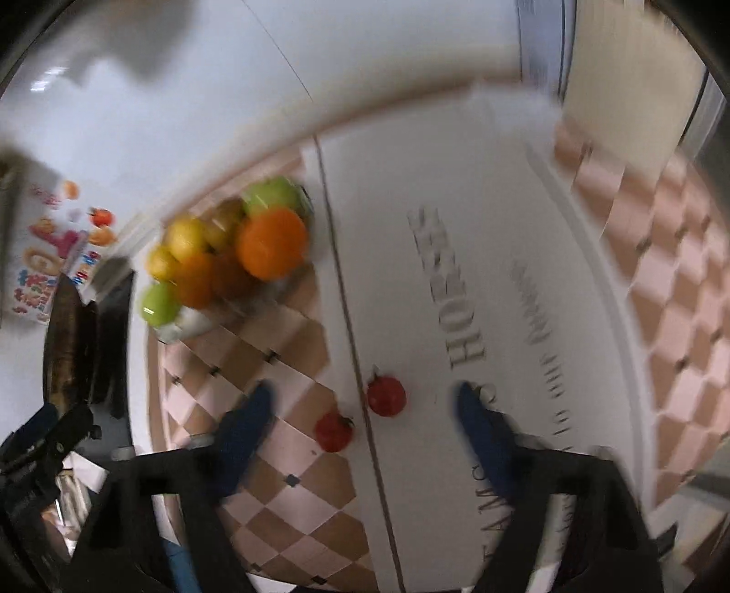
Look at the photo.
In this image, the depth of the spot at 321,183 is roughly 28.9 centimeters.
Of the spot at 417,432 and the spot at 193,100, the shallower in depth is the spot at 417,432.
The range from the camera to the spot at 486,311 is 20.1 centimeters.
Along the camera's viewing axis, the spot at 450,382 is 19.7 centimeters out.
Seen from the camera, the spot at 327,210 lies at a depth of 27.5 centimeters.
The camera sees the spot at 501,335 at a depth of 19.3 centimeters.
